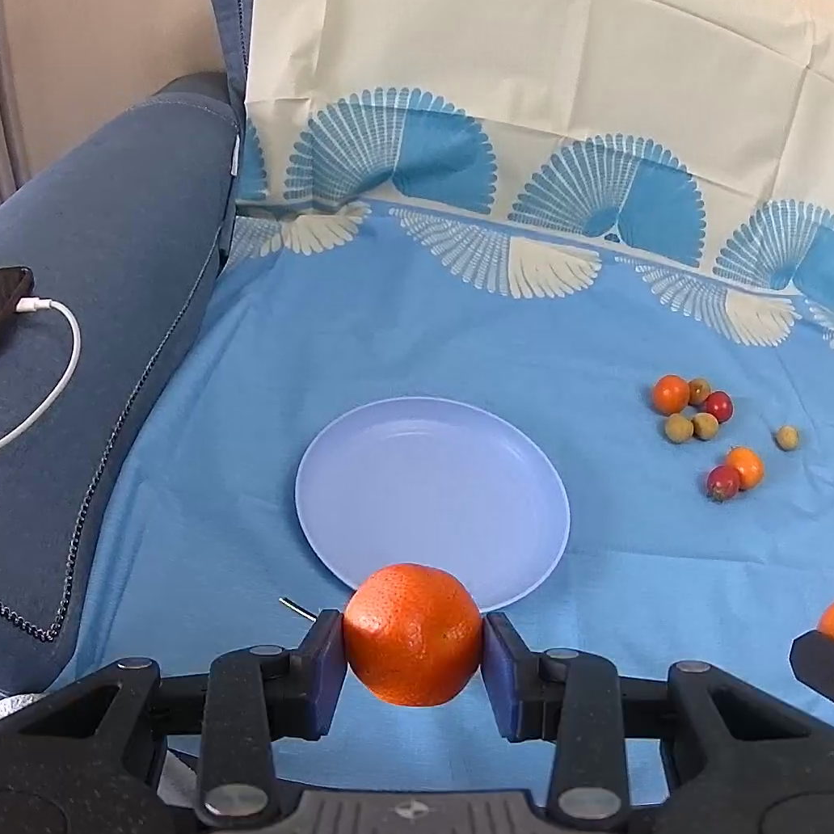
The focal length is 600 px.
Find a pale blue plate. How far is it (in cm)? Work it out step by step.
Position in the image: (431, 482)
Opposite edges: (296, 475), (569, 524)
Apparent size = √((569 - 296)² + (524 - 475)²) = 277 px
Real size ≈ 19.0 cm
Depth = focal length × real size / apparent size = 600 × 19.0 / 277 = 41.2 cm
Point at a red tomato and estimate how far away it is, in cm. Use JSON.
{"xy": [718, 405], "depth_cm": 51.8}
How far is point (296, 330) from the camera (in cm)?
52.7
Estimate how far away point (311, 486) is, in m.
0.41
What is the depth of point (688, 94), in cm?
56.2
